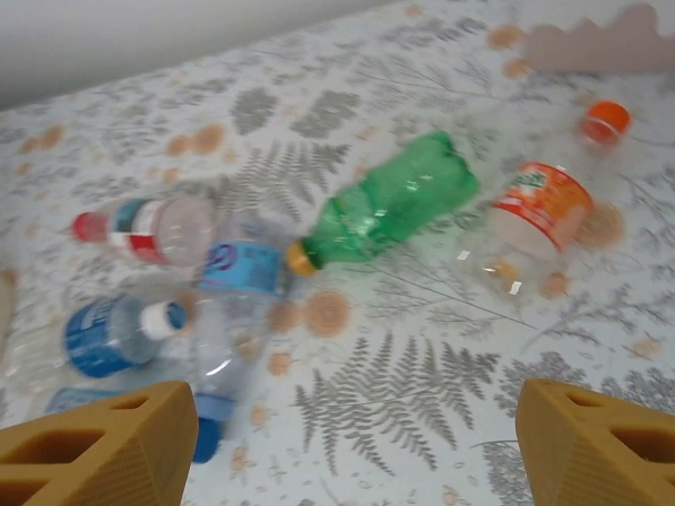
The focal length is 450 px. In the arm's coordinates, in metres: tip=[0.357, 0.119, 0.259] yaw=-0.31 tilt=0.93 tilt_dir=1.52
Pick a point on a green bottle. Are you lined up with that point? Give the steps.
Green bottle: at (387, 202)
Going straight down, the gripper lands at: (475, 428)
Error right in the image ≈ -0.038 m
Error up in the image ≈ 0.153 m
Image right, in the arm's axes = (cos(yaw), sin(yaw)) = (cos(-0.31), sin(-0.31)) = (0.952, -0.305)
Image up, in the arm's axes = (-sin(yaw), cos(yaw)) = (0.305, 0.952)
Move = error right * image right + error up * image up = -0.038 * (0.952, -0.305) + 0.153 * (0.305, 0.952) = (0.010, 0.157) m
Target = tip + move = (0.357, 0.119) + (0.010, 0.157) = (0.367, 0.276) m
Distance to move = sqrt(0.010^2 + 0.157^2) = 0.157 m
Lined up (within 0.02 m)? 0.157 >= 0.02, so no
